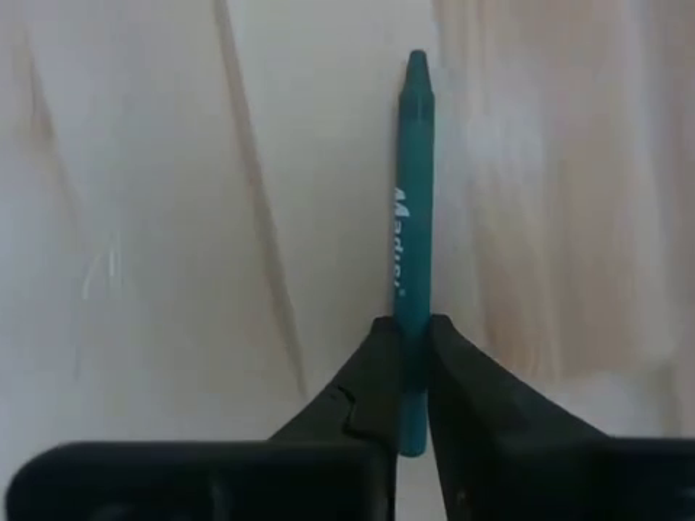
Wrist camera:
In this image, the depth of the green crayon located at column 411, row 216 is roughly 8.7 cm.
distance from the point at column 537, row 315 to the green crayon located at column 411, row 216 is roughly 3.0 cm
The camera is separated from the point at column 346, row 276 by 8.8 cm.
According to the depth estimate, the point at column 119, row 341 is 9.1 cm from the camera.
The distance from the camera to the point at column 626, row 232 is 8.4 cm.
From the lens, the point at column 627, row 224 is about 8.4 cm away.
